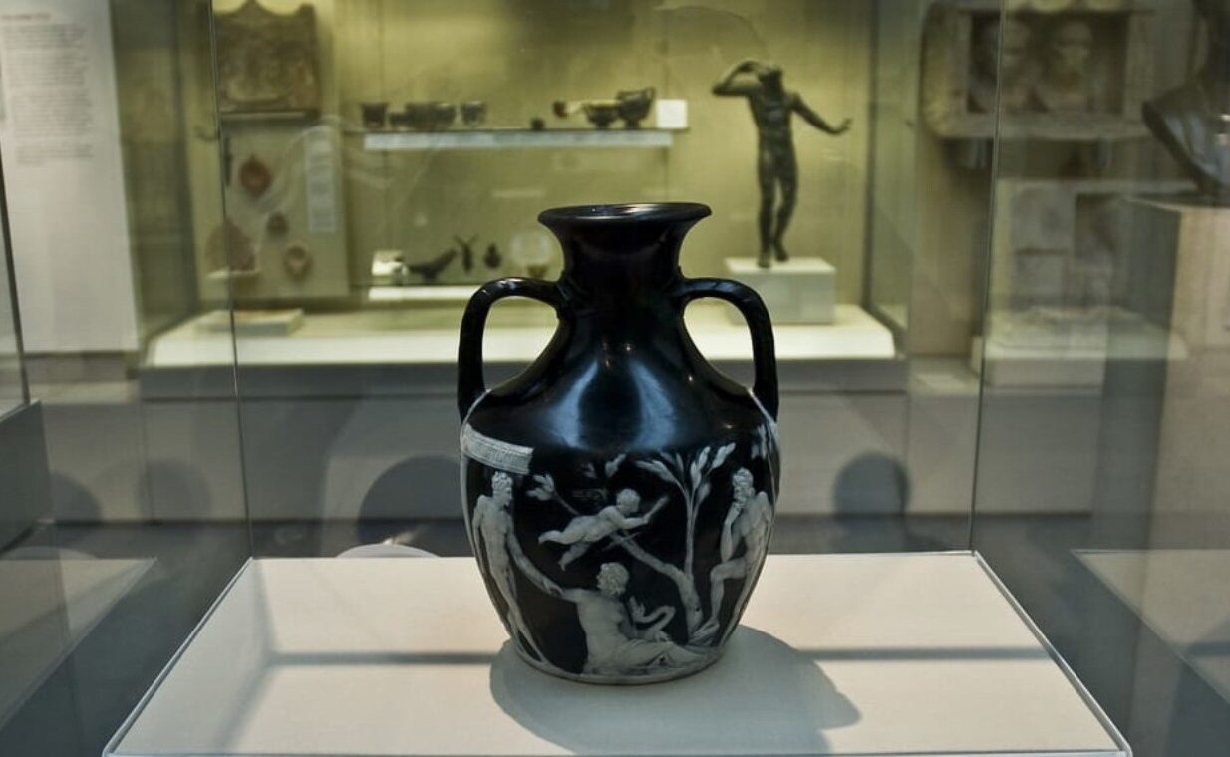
1. Who's closer to the camera, the spot at (542, 559) or the spot at (131, 290)?
The spot at (542, 559)
2. Camera distance of the portland vase?
86.3cm
3. Guess how far the spot at (8, 611) is from the lens.
90.8cm
4. I need to know if the spot at (984, 645) is closer than 60cm to the camera. True or false?
False
